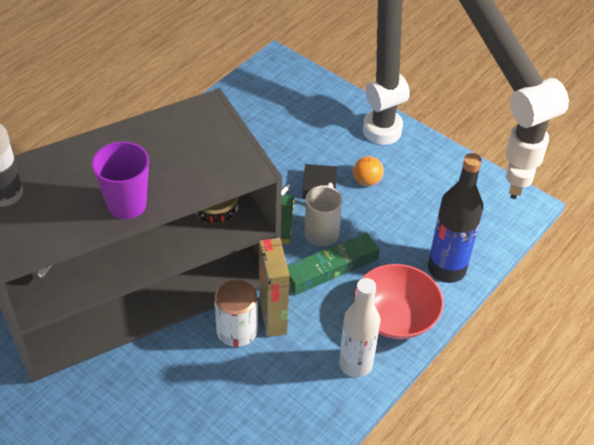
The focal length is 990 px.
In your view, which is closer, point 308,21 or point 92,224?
point 92,224

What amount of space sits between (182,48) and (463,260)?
2.086 meters

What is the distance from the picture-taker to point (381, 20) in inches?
75.40

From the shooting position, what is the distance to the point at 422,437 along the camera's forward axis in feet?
8.708

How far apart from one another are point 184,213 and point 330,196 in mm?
405

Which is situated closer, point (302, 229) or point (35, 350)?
point (35, 350)

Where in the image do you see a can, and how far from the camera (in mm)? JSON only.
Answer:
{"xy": [236, 312], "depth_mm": 1693}

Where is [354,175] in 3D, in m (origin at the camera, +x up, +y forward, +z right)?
(0.096, 2.020, 0.117)

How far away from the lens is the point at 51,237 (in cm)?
154.8

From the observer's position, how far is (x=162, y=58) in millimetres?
3614

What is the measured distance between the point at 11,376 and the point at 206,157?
0.515 m

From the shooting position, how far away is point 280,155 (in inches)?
82.16

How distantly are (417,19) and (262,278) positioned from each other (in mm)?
2299

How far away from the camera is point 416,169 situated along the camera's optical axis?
207.2cm

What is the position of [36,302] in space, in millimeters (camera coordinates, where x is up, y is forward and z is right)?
(-133, 1641, -432)

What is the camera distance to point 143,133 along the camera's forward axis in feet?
5.588

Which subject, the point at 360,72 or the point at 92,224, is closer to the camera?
the point at 92,224

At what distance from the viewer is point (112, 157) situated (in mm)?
1558

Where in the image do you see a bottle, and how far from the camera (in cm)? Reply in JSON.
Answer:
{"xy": [360, 332], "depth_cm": 163.6}
